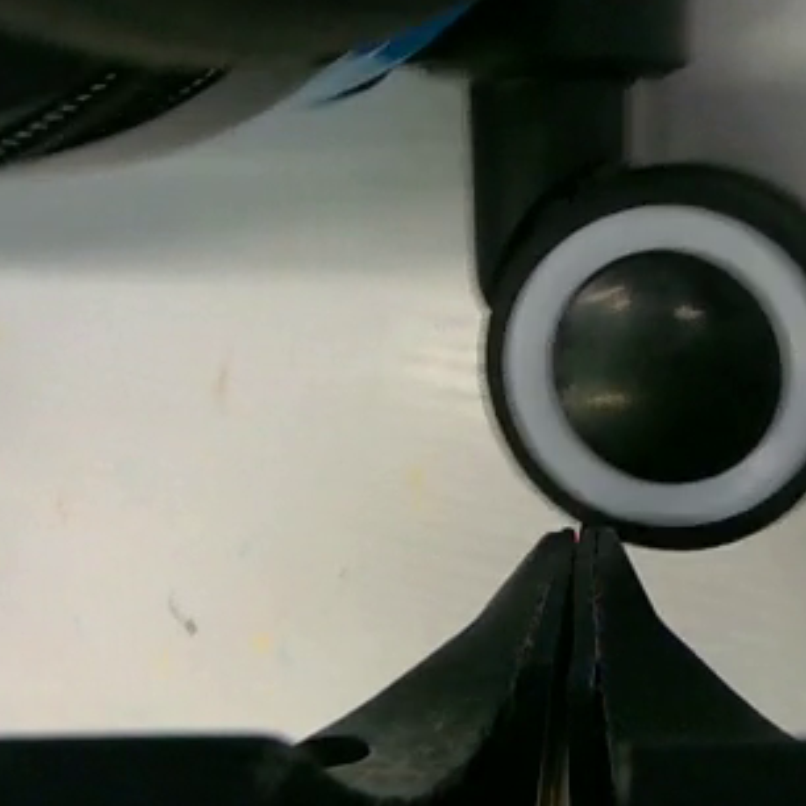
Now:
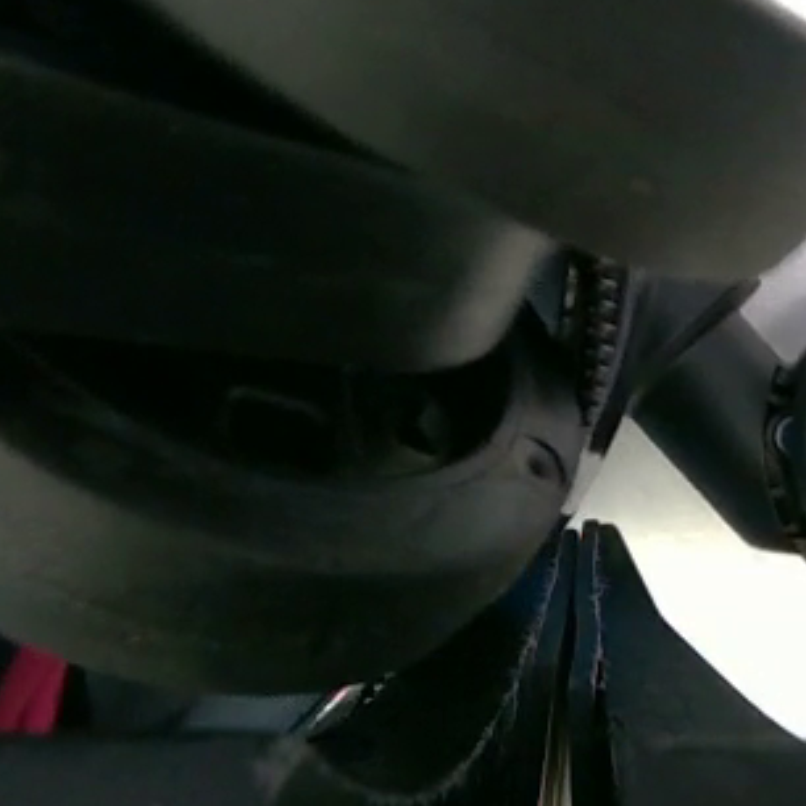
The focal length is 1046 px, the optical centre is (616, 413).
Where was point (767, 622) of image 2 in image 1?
out of view
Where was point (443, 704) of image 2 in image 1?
on the gripper
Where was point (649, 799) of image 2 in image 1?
on the gripper
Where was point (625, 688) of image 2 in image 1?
on the gripper
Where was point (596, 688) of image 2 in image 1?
on the gripper
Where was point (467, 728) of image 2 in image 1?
on the gripper
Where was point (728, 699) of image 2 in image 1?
on the gripper
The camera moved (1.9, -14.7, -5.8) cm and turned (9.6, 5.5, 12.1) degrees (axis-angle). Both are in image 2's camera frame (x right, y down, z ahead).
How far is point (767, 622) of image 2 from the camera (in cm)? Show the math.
In image 1: out of view, so can't triangulate
Depth by eye ≈ 21.5 cm
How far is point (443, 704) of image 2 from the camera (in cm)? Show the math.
In image 1: it moves with the camera, so can't triangulate
Depth by eye ≈ 8.4 cm
